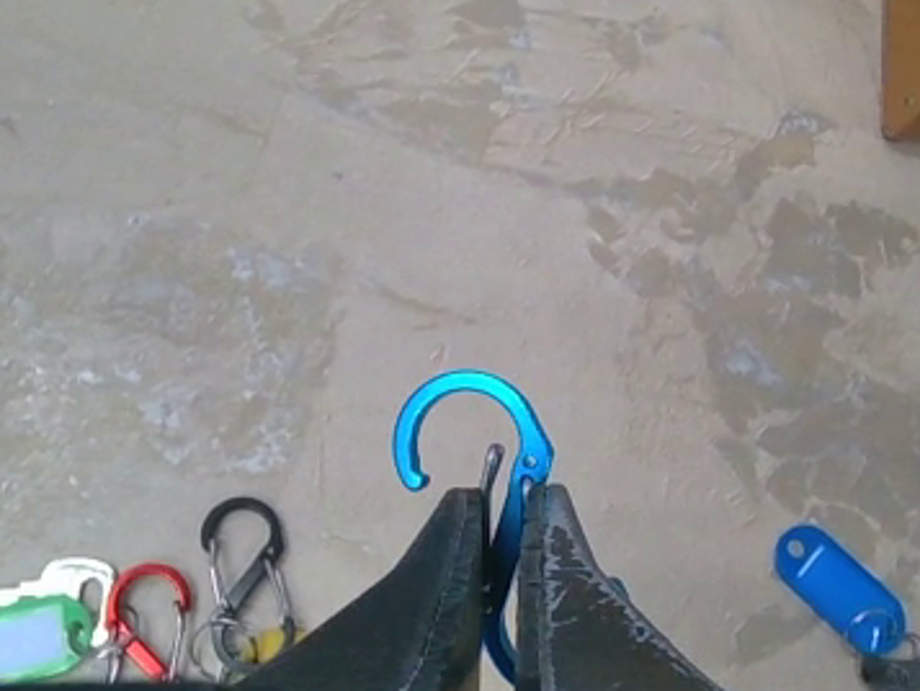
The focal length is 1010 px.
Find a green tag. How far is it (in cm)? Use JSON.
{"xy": [32, 640], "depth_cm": 27.2}
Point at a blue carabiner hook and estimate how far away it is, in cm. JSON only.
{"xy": [514, 511], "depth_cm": 13.2}
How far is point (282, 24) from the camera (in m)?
0.357
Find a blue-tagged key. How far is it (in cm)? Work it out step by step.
Location: (823, 576)
Endpoints: (782, 536), (898, 643)
Apparent span = sqrt((898 - 782)^2 + (643 - 536)^2) = 158 px
Physical span: about 4.8 cm
Distance from the camera = focal length * physical span / apparent span = 1010 * 4.8 / 158 = 30.7 cm
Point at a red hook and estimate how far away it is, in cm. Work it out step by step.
Location: (130, 648)
Endpoints: (136, 664), (157, 563)
Apparent span = sqrt((157 - 136)^2 + (664 - 563)^2) = 103 px
Physical span: about 2.8 cm
Distance from the camera = focal length * physical span / apparent span = 1010 * 2.8 / 103 = 27.5 cm
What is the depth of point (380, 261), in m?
0.333
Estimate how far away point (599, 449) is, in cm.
32.4
